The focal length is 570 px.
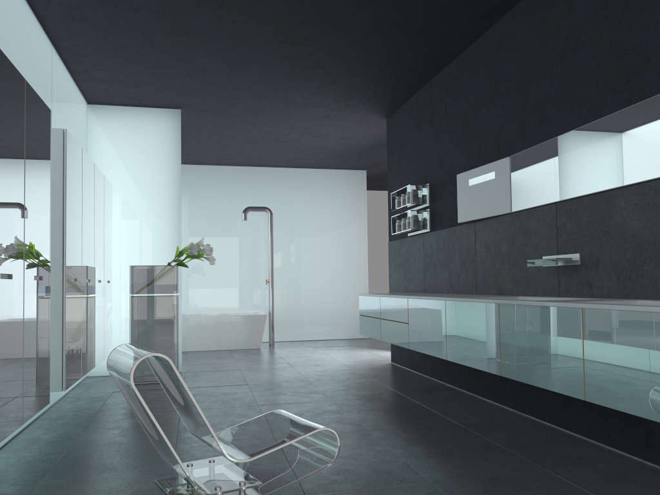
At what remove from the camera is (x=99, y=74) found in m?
6.89

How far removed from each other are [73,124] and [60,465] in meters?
4.58

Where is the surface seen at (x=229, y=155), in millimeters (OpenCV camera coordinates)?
(-1982, -2062, 11227)

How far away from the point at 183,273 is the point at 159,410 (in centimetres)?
650

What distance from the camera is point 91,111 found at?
796 centimetres

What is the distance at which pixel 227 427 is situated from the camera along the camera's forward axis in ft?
16.1

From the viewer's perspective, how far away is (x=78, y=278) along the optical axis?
5.31 meters

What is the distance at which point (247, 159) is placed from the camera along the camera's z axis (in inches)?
459

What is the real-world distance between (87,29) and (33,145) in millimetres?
2421

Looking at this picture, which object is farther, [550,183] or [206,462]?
[550,183]

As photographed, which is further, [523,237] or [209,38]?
[209,38]

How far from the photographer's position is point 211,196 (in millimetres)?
12061

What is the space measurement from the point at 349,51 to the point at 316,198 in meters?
6.34

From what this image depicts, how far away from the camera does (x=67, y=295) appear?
4.89 m

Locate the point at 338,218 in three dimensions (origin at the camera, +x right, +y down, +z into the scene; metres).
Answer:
(0.18, -0.91, 12.67)

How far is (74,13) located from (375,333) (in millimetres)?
4717

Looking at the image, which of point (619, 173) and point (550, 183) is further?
point (550, 183)

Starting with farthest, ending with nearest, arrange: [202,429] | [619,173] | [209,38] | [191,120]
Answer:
[191,120] → [209,38] → [619,173] → [202,429]

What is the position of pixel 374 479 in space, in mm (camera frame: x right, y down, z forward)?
(278, 1365, 3547)

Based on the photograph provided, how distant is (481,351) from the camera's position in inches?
176

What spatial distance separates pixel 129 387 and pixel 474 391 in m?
4.16

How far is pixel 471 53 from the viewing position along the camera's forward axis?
20.3ft

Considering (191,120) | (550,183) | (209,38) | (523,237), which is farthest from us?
(191,120)
